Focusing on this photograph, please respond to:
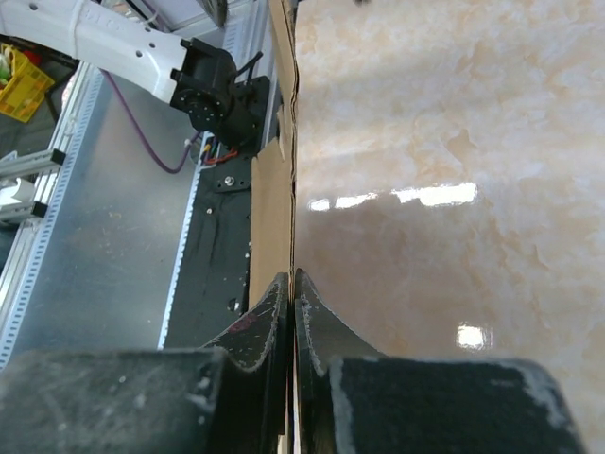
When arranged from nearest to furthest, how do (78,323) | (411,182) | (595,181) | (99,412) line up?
(99,412)
(595,181)
(411,182)
(78,323)

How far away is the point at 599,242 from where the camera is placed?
328mm

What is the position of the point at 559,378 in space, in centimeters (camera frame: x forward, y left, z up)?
(31.0, -21.7, -12.6)

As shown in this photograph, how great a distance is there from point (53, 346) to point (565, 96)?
78.6 cm

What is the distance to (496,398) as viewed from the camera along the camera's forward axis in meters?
0.03

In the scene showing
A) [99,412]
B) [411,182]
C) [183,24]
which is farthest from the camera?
[183,24]

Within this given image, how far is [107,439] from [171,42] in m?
0.49

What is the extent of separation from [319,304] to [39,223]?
824 mm

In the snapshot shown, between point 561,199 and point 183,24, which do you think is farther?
point 183,24

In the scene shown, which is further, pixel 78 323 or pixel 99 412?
pixel 78 323

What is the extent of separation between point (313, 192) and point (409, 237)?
14.1 centimetres

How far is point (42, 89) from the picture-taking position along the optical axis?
2646mm

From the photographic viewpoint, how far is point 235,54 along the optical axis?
649mm

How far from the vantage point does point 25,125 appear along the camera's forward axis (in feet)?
8.77

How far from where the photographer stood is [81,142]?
0.78 meters

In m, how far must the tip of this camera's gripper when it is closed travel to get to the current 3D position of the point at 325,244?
0.30

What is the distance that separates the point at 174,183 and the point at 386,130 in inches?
13.66

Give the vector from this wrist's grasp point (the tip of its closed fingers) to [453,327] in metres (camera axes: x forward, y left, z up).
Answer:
(0.209, -0.150, -0.075)

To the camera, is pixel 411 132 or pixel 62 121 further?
pixel 62 121

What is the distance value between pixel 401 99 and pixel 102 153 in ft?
1.91

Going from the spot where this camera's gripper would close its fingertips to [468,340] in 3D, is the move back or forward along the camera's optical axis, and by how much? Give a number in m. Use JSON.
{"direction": "forward", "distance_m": 0.199}

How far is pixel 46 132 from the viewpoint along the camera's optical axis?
2488 mm

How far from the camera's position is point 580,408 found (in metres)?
0.30

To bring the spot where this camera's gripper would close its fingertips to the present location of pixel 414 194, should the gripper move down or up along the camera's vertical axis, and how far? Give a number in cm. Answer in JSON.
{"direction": "up", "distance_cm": 6.1}

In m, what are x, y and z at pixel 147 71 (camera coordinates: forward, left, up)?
(0.423, 0.178, 0.183)

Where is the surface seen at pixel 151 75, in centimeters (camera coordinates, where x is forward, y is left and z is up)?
(42.6, 17.5, 18.0)

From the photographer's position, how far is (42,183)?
78.7 centimetres
